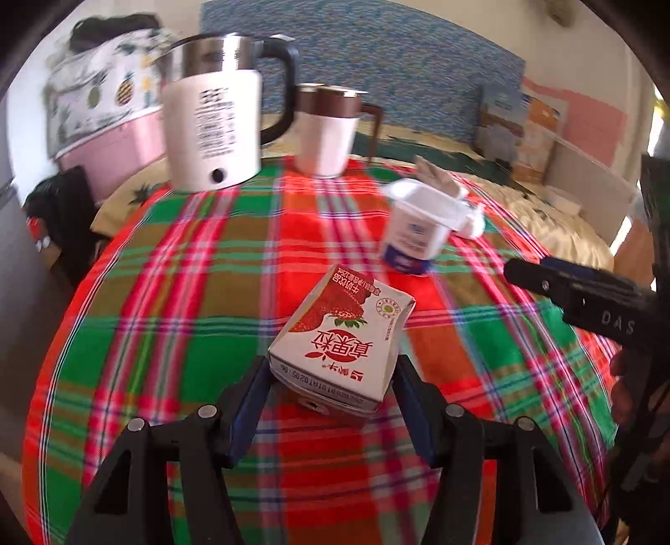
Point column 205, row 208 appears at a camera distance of 0.25 m.
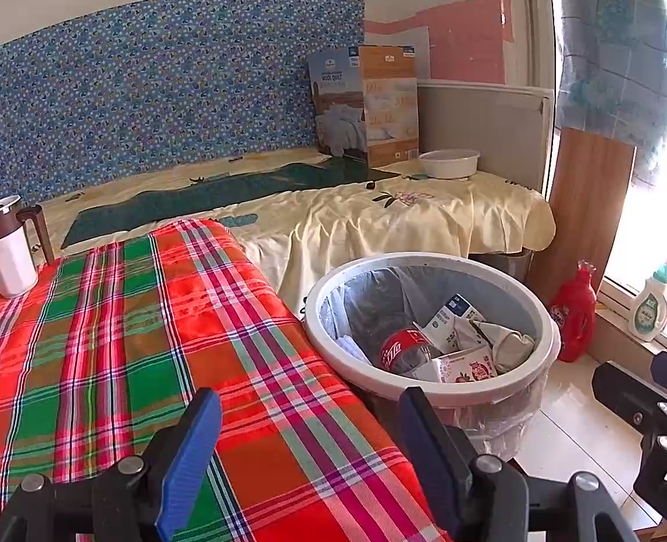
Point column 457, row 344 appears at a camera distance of 0.37 m.
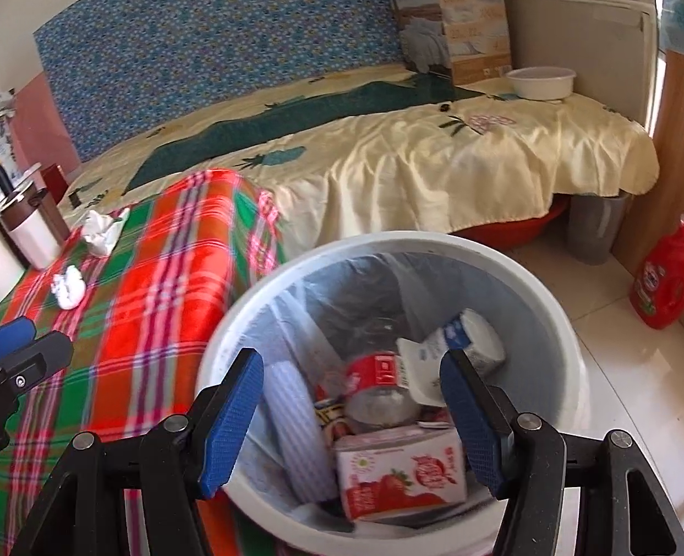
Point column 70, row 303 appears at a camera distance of 0.29 m.
